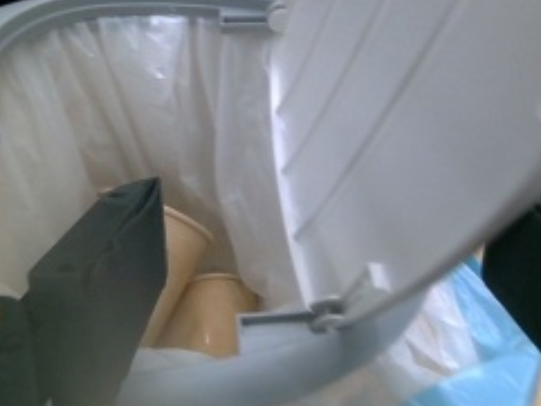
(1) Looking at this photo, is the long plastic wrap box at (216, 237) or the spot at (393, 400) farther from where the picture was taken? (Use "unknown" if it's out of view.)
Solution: unknown
(2) The spot at (384, 14) is less than 60 mm from camera, true? True or false?
Solution: False.
